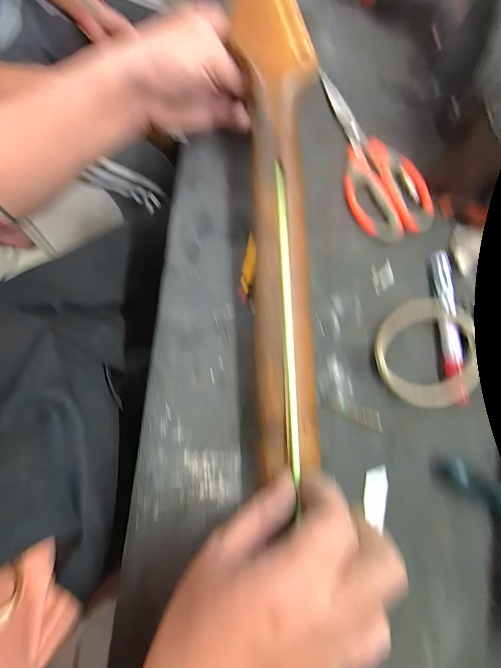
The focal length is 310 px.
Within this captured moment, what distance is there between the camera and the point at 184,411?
276 millimetres

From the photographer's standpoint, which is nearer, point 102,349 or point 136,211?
point 102,349

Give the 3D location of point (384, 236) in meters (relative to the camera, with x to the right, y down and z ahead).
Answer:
(0.133, -0.097, 0.308)

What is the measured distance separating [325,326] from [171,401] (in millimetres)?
159

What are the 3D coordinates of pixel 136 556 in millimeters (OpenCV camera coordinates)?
(-91, 176, 246)

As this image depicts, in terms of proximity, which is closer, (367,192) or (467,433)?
(467,433)

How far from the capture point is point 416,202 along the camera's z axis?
12.72 inches

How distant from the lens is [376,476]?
271mm

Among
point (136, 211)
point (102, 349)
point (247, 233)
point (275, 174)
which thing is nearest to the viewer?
point (275, 174)

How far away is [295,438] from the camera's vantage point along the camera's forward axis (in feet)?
0.75

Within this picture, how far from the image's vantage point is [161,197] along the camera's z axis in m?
0.65

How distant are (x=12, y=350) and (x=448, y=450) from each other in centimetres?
36.9

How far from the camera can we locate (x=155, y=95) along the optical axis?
0.29m

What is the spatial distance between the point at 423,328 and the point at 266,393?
17.4cm

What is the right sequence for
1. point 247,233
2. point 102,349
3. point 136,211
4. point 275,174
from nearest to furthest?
point 275,174, point 247,233, point 102,349, point 136,211

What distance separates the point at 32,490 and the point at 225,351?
17.0 centimetres

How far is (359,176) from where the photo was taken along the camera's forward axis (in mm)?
322

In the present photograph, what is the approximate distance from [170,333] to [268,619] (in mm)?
216

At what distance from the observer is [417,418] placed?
0.910ft

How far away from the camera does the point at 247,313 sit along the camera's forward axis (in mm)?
297

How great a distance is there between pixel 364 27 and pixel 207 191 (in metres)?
0.28

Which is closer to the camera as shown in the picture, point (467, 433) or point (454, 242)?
point (467, 433)

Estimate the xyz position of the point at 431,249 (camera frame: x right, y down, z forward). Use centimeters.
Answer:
(18.1, -8.4, 31.0)
